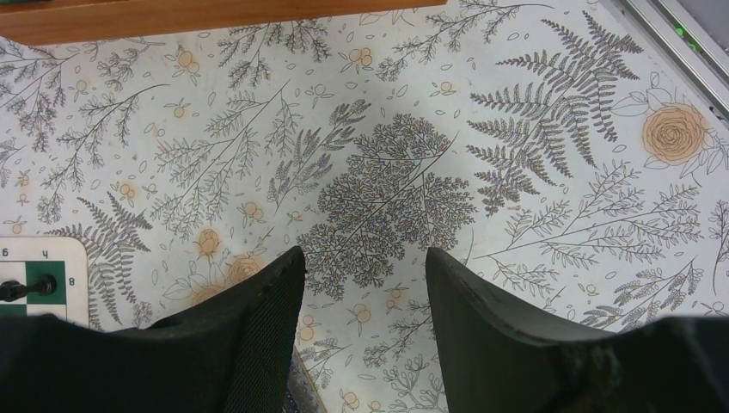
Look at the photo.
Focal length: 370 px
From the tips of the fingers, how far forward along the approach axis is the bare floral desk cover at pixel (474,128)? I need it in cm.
13.9 cm in the pointing direction.
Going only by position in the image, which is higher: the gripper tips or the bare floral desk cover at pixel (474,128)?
In the image, the bare floral desk cover at pixel (474,128) appears higher than the gripper tips.
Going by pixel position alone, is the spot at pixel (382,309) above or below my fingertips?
The spot at pixel (382,309) appears below the fingertips in the photo.
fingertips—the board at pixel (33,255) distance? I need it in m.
0.329 m.
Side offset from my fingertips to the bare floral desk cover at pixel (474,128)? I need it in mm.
Roughly 79 mm right for the bare floral desk cover at pixel (474,128).
